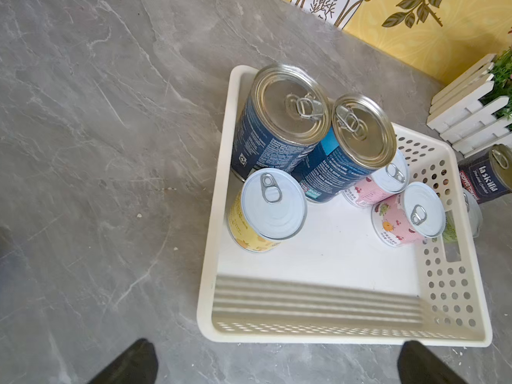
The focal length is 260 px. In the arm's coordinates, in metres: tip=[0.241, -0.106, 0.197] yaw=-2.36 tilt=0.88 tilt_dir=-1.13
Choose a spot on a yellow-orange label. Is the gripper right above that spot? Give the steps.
Yellow-orange label: pixel (252, 242)
Where the gripper would land: (217, 331)
Gap right in the image ≈ 0.041 m
Gap up in the image ≈ 0.078 m
Image right, in the arm's axes = (cos(yaw), sin(yaw)) = (cos(-2.36), sin(-2.36)) = (-0.710, -0.704)
Image up, in the arm's axes = (-sin(yaw), cos(yaw)) = (0.704, -0.710)
Move = gap right · image right + gap up · image up = 0.041 · (-0.710, -0.704) + 0.078 · (0.704, -0.710) = (0.026, -0.084) m
New position = tip + move = (0.241, -0.106) + (0.026, -0.084) = (0.267, -0.190) m
Length of the move = √(0.026² + (-0.084)²) = 0.088 m
Lined up (within 0.02 m)? 0.088 ≥ 0.02, so no
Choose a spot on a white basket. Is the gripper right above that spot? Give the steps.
White basket: pixel (333, 288)
Where the gripper would land: (217, 331)
Gap right in the image ≈ 0.163 m
Gap up in the image ≈ 0.038 m
Image right, in the arm's axes = (cos(yaw), sin(yaw)) = (cos(-2.36), sin(-2.36)) = (-0.710, -0.704)
Image up, in the arm's axes = (-sin(yaw), cos(yaw)) = (0.704, -0.710)
Move = gap right · image right + gap up · image up = 0.163 · (-0.710, -0.704) + 0.038 · (0.704, -0.710) = (-0.089, -0.142) m
New position = tip + move = (0.241, -0.106) + (-0.089, -0.142) = (0.152, -0.248) m
Length of the move = √((-0.089)² + (-0.142)²) = 0.168 m
Lined up (within 0.02 m)? 0.168 ≥ 0.02, so no
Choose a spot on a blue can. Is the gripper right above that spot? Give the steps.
Blue can: pixel (282, 124)
Where the gripper would land: (217, 331)
Gap right in the image ≈ 0.045 m
Gap up in the image ≈ 0.168 m
Image right, in the arm's axes = (cos(yaw), sin(yaw)) = (cos(-2.36), sin(-2.36)) = (-0.710, -0.704)
Image up, in the arm's axes = (-sin(yaw), cos(yaw)) = (0.704, -0.710)
Move = gap right · image right + gap up · image up = 0.045 · (-0.710, -0.704) + 0.168 · (0.704, -0.710) = (0.086, -0.151) m
New position = tip + move = (0.241, -0.106) + (0.086, -0.151) = (0.327, -0.257) m
Length of the move = √(0.086² + (-0.151)²) = 0.174 m
Lined up (within 0.02 m)? 0.174 ≥ 0.02, so no
